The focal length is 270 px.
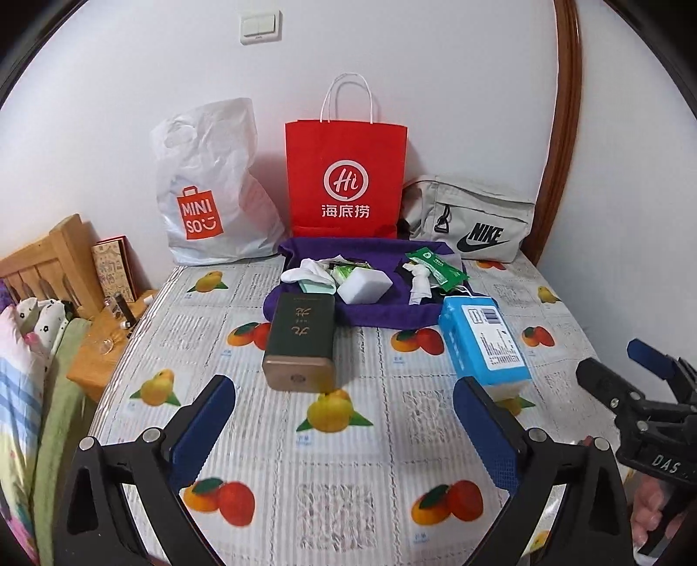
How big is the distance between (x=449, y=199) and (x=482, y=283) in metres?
0.192

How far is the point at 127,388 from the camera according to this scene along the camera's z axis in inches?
11.04

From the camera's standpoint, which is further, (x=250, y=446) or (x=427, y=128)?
(x=427, y=128)

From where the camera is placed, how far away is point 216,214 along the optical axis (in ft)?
1.356

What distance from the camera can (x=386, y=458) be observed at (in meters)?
0.256

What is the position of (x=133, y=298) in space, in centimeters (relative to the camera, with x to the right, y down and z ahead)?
(-67.1, -1.1, 66.1)

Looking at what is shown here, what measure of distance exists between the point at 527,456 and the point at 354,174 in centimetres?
50.0

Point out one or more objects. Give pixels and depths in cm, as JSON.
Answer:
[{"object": "worktop", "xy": [384, 457], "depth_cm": 25.8}, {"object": "green box", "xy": [301, 339], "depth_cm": 30.2}, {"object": "purple cloth", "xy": [371, 311], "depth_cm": 38.6}]

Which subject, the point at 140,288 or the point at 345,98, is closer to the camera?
the point at 345,98

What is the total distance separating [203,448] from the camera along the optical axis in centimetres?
7.4

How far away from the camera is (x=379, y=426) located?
0.944ft

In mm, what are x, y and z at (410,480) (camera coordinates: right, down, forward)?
(70, 192, 236)

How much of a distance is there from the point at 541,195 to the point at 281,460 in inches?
35.24

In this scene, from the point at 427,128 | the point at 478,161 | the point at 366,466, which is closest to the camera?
the point at 366,466

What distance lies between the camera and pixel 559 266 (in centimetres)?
60.5

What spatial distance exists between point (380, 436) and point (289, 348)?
0.145 metres

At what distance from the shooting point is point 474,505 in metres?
0.204

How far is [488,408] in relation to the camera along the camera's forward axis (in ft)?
0.267
